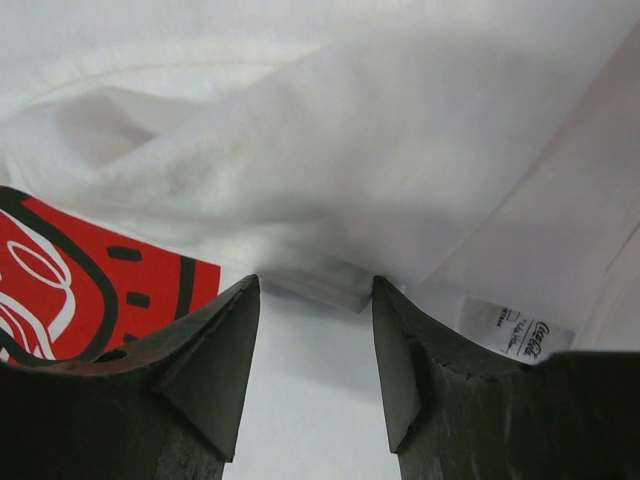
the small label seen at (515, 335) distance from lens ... 152 millimeters
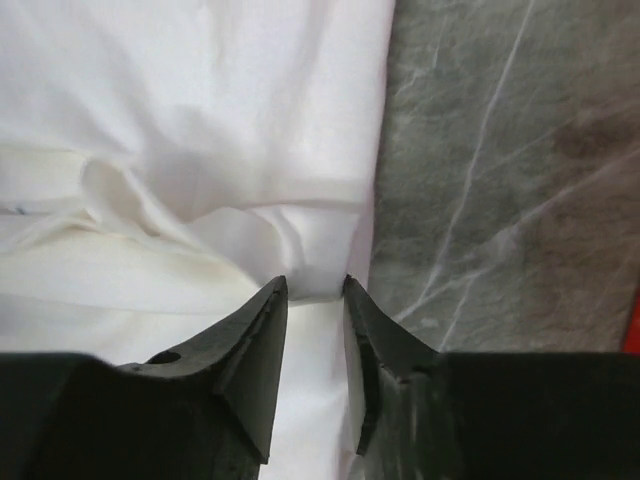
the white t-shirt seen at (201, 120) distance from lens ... 171 millimeters
